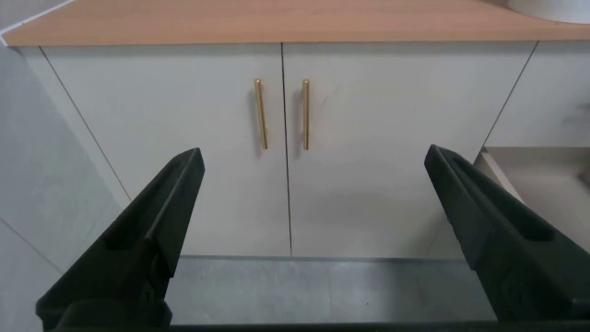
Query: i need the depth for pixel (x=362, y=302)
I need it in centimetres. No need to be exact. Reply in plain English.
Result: The distance from the camera to pixel (x=362, y=302) is 90cm.
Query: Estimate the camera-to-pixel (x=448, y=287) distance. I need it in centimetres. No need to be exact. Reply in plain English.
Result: The camera is separated from pixel (x=448, y=287) by 92cm.
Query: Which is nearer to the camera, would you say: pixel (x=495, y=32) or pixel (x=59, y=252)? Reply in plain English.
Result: The nearer to the camera, of pixel (x=495, y=32) and pixel (x=59, y=252), is pixel (x=495, y=32).
